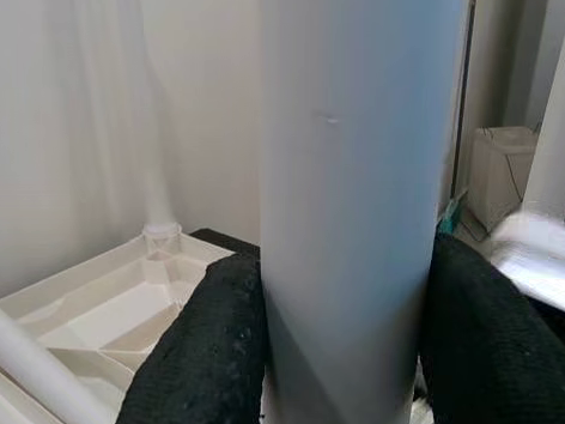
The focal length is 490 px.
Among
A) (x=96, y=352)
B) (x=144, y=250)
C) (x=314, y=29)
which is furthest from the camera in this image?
(x=144, y=250)

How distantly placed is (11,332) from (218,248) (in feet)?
0.893

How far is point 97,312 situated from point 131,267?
0.091 metres

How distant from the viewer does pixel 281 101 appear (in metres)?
0.070

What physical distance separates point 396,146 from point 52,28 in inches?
24.84

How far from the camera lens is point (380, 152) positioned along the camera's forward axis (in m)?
0.068

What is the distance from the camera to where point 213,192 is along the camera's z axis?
33.25 inches

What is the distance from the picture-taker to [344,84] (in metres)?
0.065

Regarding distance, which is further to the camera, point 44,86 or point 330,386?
point 44,86

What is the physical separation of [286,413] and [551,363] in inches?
1.85

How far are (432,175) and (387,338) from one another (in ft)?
0.091

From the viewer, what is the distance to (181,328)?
0.069 metres

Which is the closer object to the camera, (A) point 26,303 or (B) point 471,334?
(B) point 471,334

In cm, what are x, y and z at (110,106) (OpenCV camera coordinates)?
(-23.0, -14.2, 66.6)

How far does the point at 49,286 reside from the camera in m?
0.612

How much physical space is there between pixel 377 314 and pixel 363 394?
0.051 feet

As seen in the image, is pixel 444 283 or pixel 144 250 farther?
pixel 144 250

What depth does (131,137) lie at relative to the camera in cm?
70.0

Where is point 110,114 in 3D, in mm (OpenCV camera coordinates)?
(-231, -131, 669)

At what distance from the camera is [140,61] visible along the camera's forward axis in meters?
0.649

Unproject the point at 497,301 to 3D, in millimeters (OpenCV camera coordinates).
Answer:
(31, 13, 69)

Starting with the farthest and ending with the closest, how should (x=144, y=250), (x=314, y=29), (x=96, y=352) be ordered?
1. (x=144, y=250)
2. (x=96, y=352)
3. (x=314, y=29)

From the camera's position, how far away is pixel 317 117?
0.221ft
